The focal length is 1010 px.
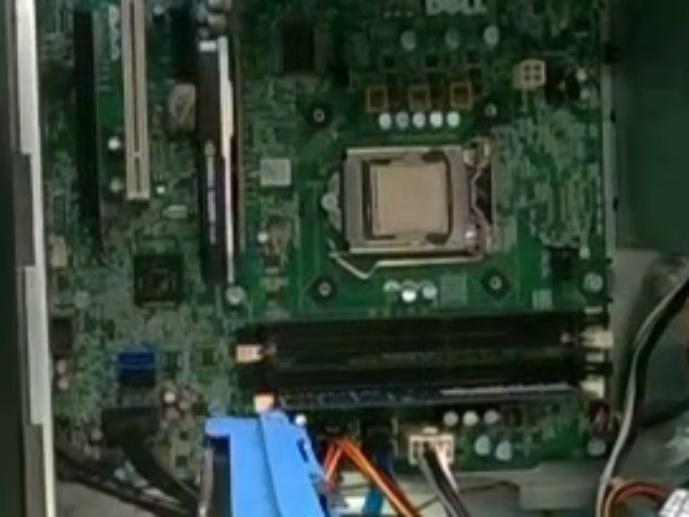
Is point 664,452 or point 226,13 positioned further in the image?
point 664,452

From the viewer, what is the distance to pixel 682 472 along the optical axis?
0.463 meters

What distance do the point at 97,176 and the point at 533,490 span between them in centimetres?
23.6

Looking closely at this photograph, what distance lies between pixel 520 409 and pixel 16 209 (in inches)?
10.03

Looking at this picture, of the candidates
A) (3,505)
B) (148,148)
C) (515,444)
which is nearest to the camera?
(3,505)

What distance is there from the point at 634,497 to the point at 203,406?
0.604 feet

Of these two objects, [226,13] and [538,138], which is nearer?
[226,13]

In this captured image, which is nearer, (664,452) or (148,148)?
(148,148)

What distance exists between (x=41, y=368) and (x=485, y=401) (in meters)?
0.225

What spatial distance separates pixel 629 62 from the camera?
45.0cm

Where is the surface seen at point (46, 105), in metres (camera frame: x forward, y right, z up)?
(0.416, -0.127, 0.065)

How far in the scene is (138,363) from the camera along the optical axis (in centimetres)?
41.7

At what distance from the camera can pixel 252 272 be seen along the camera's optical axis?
0.431 m

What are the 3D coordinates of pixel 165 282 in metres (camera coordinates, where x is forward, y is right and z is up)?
(0.424, -0.077, -0.010)

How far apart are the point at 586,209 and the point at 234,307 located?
16.0 cm

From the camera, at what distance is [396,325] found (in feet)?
1.430

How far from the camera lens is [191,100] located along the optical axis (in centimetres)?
42.0

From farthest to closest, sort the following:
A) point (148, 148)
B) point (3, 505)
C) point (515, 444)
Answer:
point (515, 444)
point (148, 148)
point (3, 505)

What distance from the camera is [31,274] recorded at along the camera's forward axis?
272 millimetres

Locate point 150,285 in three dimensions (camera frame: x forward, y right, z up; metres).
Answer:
(0.423, -0.083, -0.011)

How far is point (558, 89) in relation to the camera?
1.473 ft

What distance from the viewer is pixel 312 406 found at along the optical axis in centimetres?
42.3

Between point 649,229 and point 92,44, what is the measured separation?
24.6 centimetres
